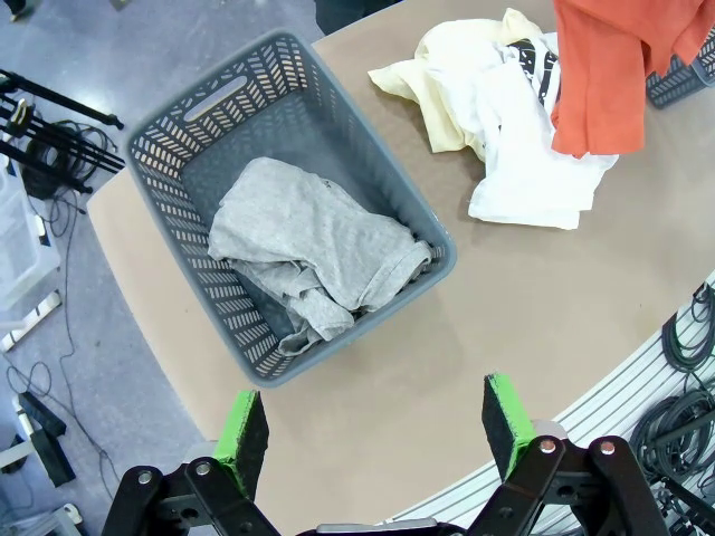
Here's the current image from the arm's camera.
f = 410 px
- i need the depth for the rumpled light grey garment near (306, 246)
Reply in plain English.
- The z-distance from the camera to the rumpled light grey garment near (306, 246) is 38.3 cm.
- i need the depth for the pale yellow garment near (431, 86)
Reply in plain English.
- The z-distance from the camera to the pale yellow garment near (431, 86) is 43.1 cm.
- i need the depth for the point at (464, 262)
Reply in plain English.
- The z-distance from the camera to the point at (464, 262) is 47.4 cm.
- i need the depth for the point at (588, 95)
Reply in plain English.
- The z-distance from the camera to the point at (588, 95) is 32.6 cm.
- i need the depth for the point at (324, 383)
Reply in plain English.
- The z-distance from the camera to the point at (324, 383) is 47.6 cm.
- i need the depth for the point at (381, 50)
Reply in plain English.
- The z-distance from the camera to the point at (381, 50) is 48.7 cm.
